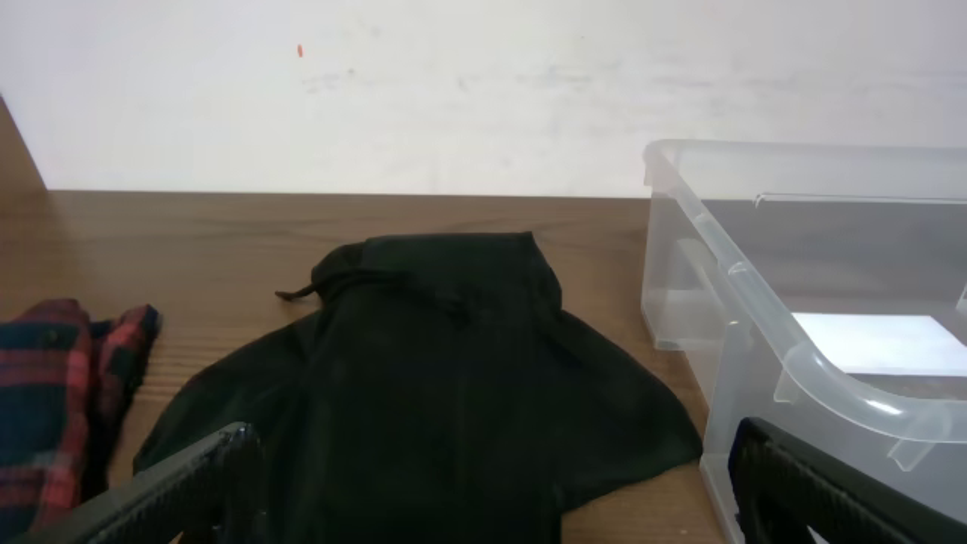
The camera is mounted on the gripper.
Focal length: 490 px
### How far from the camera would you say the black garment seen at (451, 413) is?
The black garment seen at (451, 413) sits about 0.284 m away.

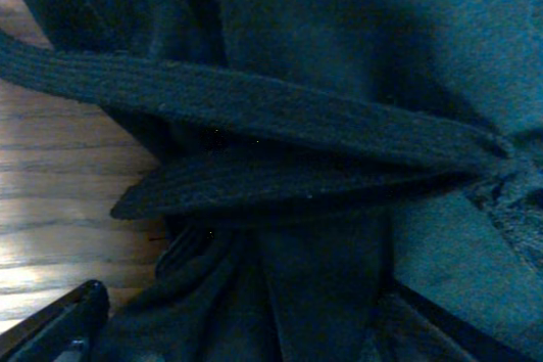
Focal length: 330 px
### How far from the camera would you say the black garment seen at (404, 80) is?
The black garment sits about 0.107 m away.

